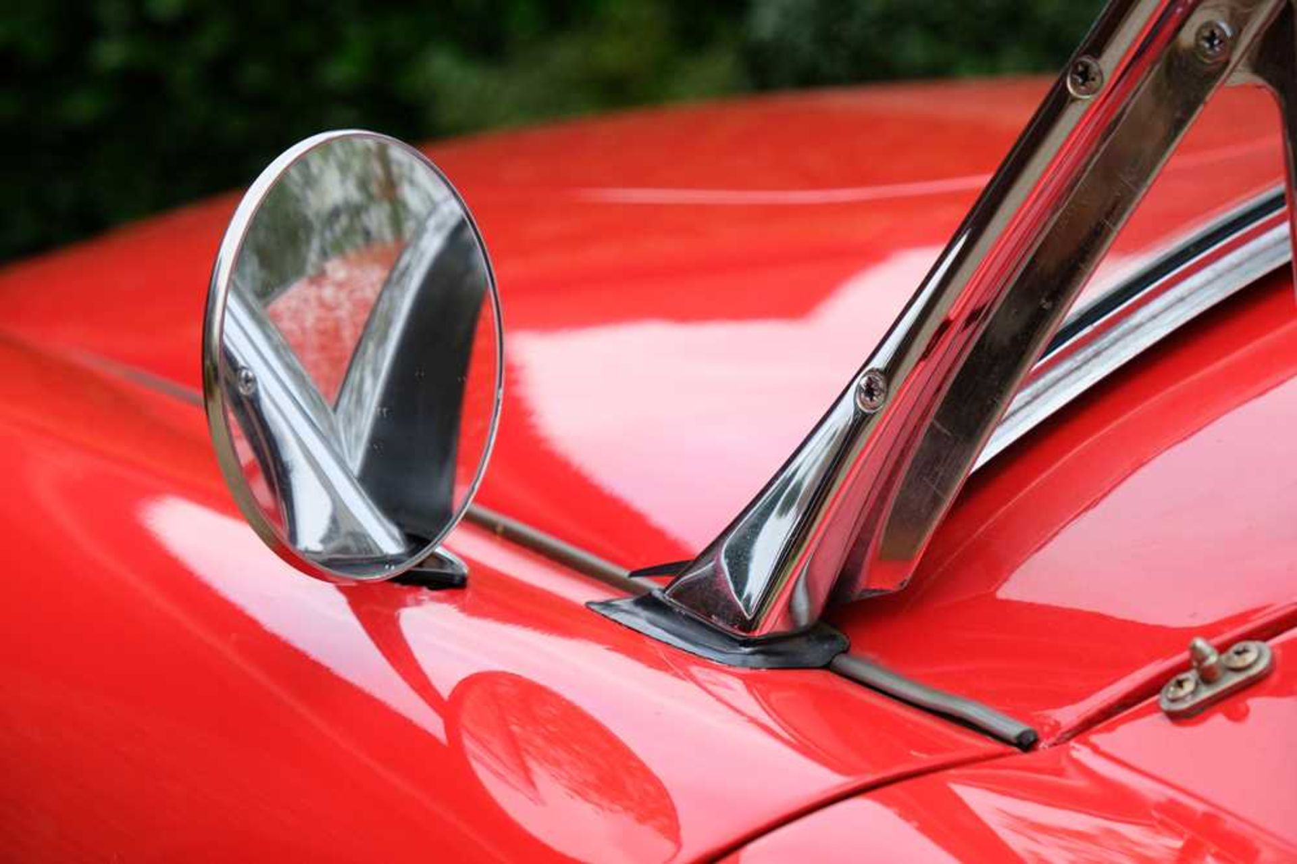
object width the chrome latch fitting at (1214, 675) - 1.5cm
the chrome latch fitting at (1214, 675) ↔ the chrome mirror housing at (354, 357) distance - 25.4cm
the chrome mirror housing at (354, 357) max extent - 12.0cm
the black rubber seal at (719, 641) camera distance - 62.8cm
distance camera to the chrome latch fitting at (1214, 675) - 56.7cm
